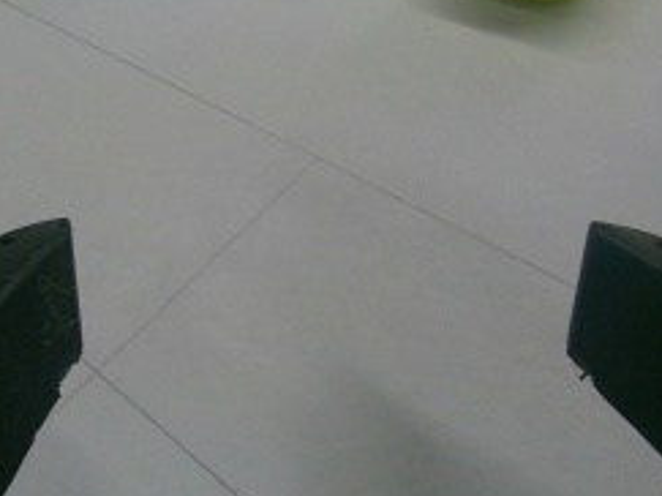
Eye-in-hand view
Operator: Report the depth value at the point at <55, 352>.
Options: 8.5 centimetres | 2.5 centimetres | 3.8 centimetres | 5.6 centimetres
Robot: 8.5 centimetres
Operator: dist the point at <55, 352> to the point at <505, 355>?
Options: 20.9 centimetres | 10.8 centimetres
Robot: 10.8 centimetres
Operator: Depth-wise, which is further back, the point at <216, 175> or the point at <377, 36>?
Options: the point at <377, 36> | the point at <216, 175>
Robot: the point at <377, 36>
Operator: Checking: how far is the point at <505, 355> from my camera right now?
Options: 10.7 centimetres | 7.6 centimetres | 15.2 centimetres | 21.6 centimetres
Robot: 15.2 centimetres
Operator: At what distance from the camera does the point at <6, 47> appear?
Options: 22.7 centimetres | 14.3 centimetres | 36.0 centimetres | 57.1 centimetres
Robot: 22.7 centimetres
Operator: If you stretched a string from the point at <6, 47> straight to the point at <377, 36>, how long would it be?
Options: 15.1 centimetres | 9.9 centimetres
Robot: 15.1 centimetres
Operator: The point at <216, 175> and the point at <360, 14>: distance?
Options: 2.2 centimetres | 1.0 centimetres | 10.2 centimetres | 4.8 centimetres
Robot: 10.2 centimetres
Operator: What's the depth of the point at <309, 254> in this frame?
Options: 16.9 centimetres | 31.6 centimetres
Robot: 16.9 centimetres
